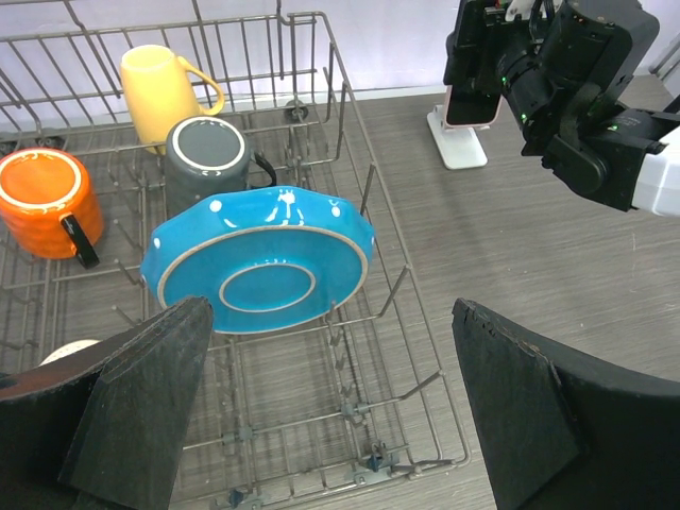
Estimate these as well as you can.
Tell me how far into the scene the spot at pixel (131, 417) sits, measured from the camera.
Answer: I'd estimate 9.2 cm.
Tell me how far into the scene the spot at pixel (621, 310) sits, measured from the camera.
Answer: I'd estimate 52.4 cm.
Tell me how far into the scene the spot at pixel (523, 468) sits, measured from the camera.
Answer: I'd estimate 9.5 cm.
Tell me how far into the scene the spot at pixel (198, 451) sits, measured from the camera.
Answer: I'd estimate 40.9 cm.
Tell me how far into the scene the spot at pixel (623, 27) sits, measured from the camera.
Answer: I'd estimate 29.9 cm.
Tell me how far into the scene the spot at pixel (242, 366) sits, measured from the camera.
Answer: I'd estimate 44.9 cm.
